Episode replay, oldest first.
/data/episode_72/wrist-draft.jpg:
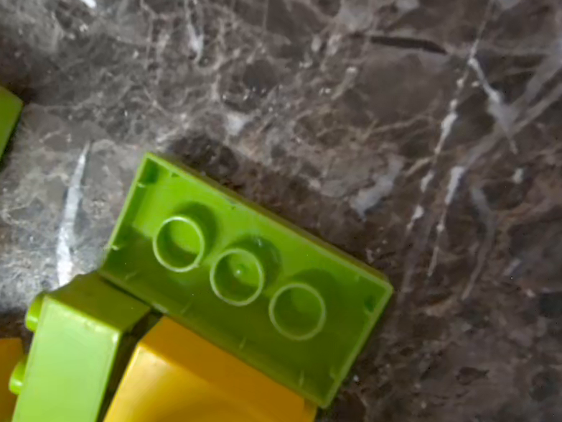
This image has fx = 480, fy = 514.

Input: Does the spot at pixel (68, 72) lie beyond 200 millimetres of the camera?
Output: no
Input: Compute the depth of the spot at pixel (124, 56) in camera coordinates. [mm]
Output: about 123 millimetres
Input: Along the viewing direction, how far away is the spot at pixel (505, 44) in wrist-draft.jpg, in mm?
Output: about 116 millimetres
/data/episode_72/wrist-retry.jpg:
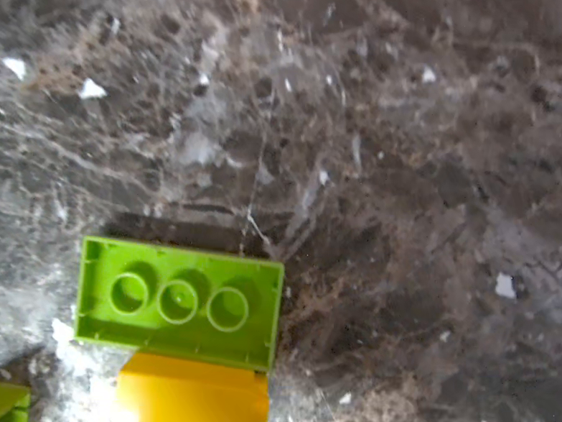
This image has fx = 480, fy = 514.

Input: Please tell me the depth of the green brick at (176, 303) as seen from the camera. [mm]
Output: about 151 millimetres
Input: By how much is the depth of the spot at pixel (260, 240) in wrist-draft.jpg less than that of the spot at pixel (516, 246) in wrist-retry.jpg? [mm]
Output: 53 millimetres
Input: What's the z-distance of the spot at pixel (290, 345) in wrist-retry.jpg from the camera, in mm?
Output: about 163 millimetres
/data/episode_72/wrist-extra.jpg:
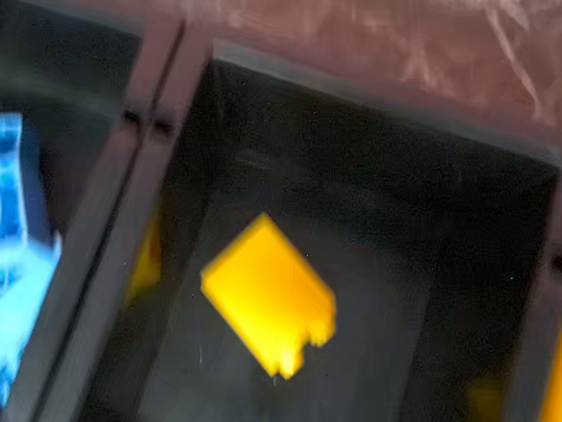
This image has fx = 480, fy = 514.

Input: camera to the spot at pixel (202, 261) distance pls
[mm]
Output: about 199 millimetres
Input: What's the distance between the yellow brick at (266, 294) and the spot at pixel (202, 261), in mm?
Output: about 43 millimetres
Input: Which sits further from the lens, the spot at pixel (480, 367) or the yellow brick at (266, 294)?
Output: the yellow brick at (266, 294)
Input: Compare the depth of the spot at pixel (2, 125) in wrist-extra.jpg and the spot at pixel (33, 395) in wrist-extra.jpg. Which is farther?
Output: the spot at pixel (2, 125) in wrist-extra.jpg
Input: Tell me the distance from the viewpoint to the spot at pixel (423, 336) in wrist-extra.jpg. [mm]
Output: about 198 millimetres
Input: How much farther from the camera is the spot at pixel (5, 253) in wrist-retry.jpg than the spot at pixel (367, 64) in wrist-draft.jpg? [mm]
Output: 39 millimetres
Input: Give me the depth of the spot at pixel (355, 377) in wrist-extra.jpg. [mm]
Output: about 194 millimetres
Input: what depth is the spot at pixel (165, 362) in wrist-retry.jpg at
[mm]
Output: about 140 millimetres
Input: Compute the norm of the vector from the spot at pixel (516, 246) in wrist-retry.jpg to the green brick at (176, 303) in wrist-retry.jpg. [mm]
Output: about 110 millimetres
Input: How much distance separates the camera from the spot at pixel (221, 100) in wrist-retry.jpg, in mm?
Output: about 161 millimetres
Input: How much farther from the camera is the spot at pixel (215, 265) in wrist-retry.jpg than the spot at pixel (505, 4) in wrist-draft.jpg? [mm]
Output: 36 millimetres
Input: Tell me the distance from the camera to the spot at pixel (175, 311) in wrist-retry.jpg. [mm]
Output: about 151 millimetres
